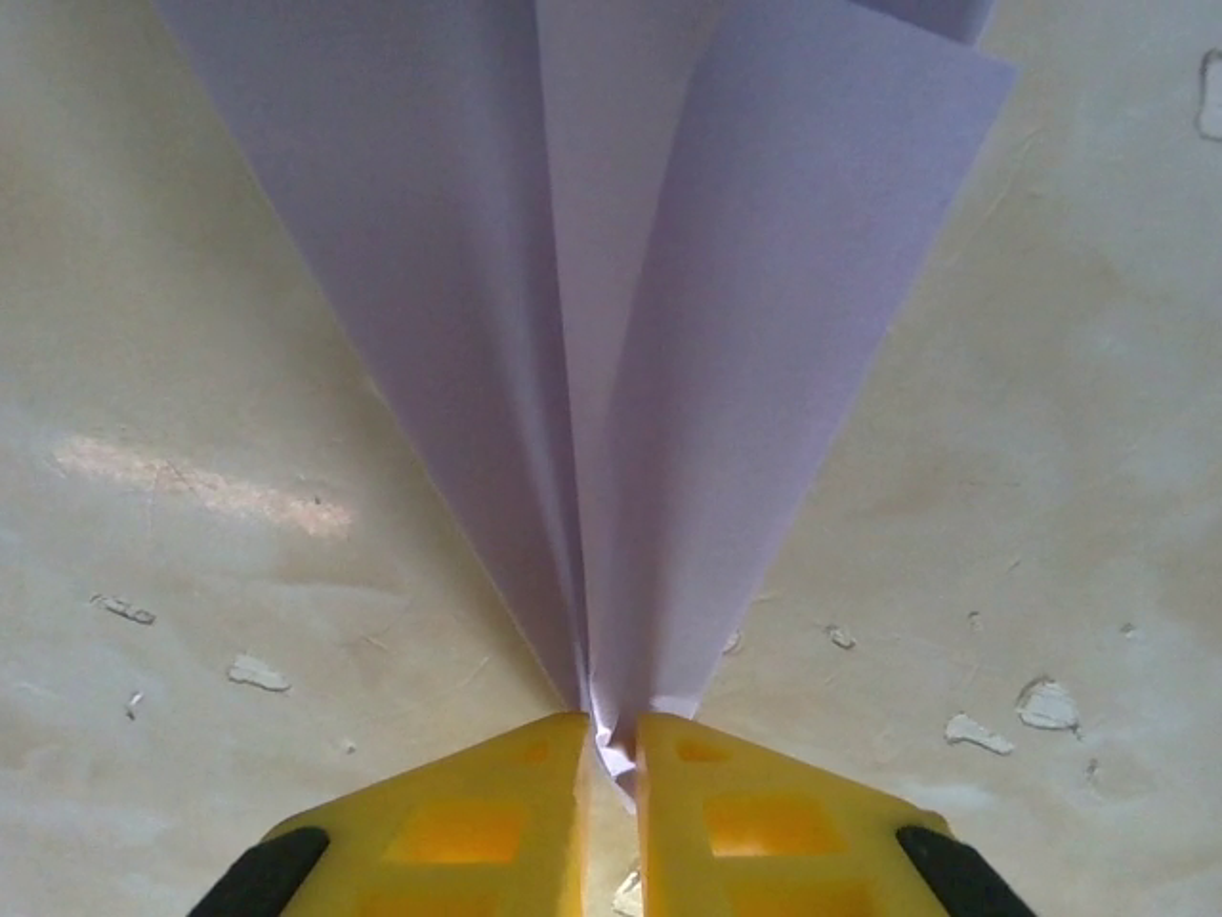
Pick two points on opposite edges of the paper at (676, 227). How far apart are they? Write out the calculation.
Actual span ≈ 6.9 cm
Endpoints: (387, 397), (976, 53)
Apparent span = √((976 - 387)² + (397 - 53)²) = 682 px
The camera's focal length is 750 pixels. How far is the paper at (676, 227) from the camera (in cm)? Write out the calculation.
Depth = focal length · actual span / apparent span = 750 · 6.9 / 682 = 7.6 cm
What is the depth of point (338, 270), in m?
0.076
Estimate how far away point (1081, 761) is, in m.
0.101
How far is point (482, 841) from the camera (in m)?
0.072
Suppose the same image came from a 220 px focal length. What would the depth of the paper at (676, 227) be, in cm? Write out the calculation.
Depth = focal length · actual span / apparent span = 220 · 6.9 / 682 = 2.2 cm
